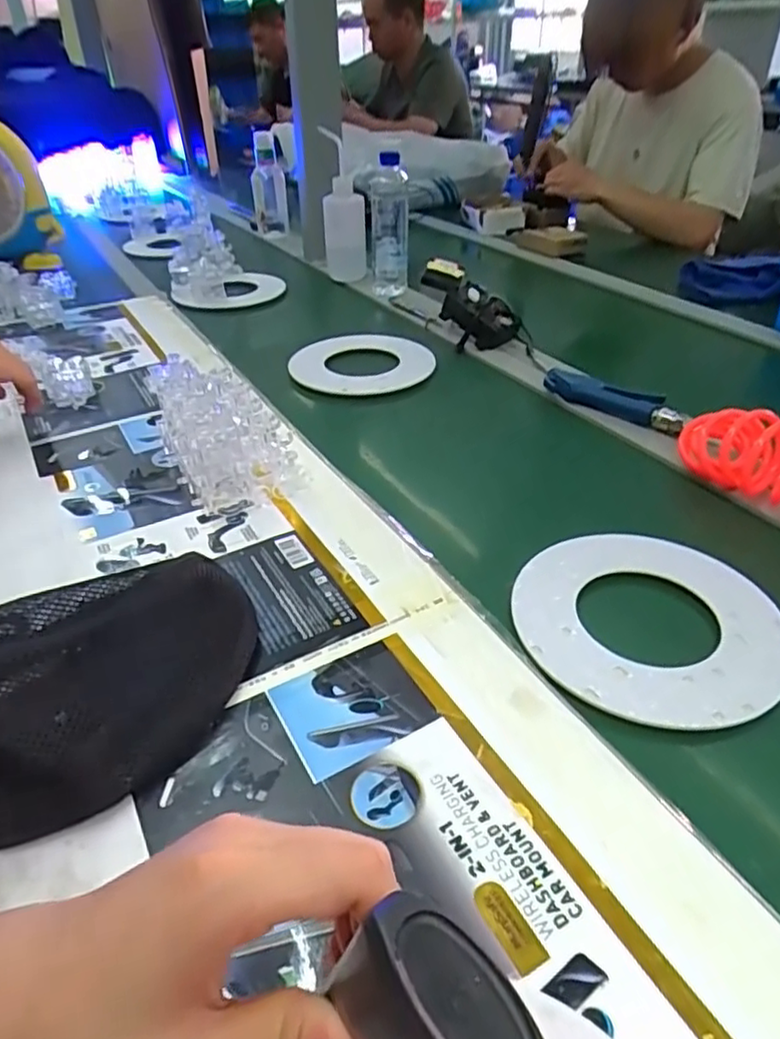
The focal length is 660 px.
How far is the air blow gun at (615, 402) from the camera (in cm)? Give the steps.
Edges: (544, 377), (686, 422)
Physical size ≈ 17.5 cm
Apparent size = √((686 − 544)² + (422 − 377)²) = 149 px
Depth = focal length × physical size / apparent size = 660 × 17.5 / 149 = 77.5 cm
